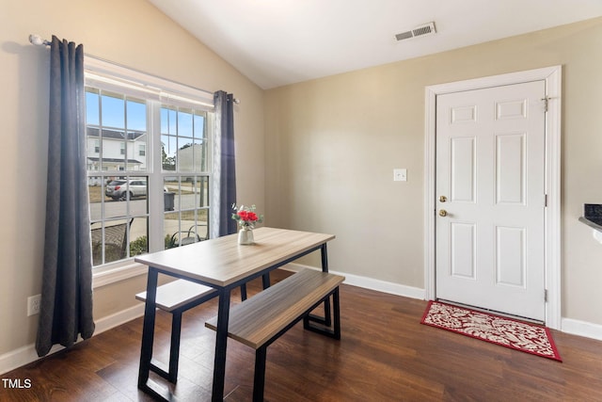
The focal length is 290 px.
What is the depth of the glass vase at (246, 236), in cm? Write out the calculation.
Edge pixels: (246, 226), (246, 244)
True span ≈ 13.7 cm
Span in pixels = 244 − 226 = 18 px
Depth = focal length × true span / span in pixels = 290 × 13.7 / 18 = 220.7 cm
